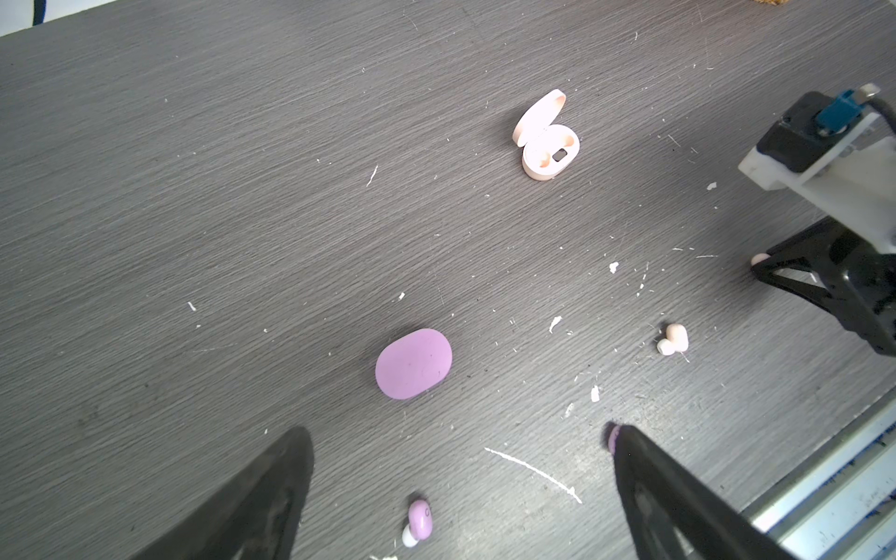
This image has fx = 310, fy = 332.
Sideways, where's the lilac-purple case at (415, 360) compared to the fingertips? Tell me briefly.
That's 30 millimetres to the left.
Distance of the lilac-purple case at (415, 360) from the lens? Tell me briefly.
235 millimetres from the camera.
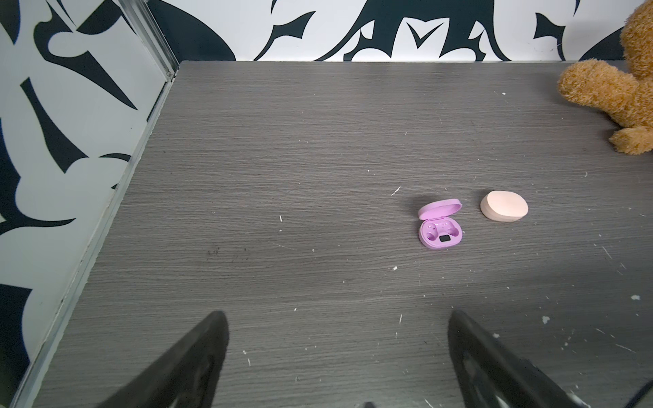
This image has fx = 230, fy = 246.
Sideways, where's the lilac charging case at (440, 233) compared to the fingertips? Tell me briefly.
That's 154 millimetres to the right.
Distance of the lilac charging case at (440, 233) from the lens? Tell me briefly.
325 millimetres from the camera.
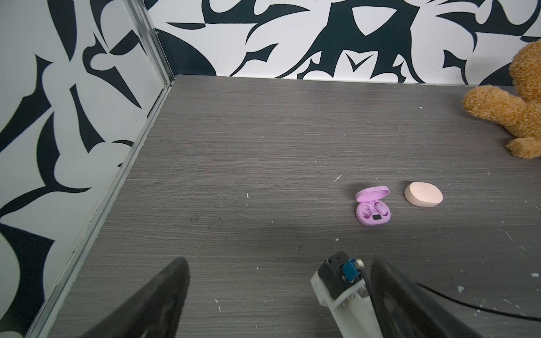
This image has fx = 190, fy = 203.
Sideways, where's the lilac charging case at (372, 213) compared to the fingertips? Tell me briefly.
That's 176 millimetres to the right.
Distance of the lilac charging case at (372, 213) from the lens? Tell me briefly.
342 millimetres from the camera.
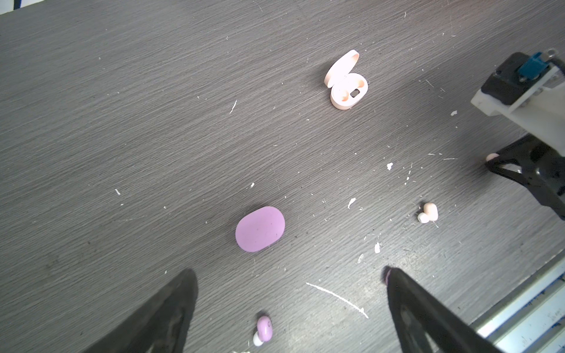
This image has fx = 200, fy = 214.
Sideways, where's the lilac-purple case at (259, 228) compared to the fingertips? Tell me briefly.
That's 32 millimetres to the left.
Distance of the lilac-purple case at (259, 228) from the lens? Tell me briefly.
229 millimetres from the camera.
